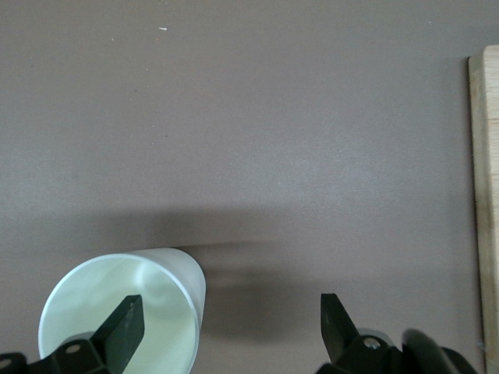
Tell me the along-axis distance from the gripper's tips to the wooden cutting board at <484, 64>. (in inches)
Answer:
I'd say 2.3 in.
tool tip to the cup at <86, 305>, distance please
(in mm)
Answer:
Around 79 mm to the cup at <86, 305>.
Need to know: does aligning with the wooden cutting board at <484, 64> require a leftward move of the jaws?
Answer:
no
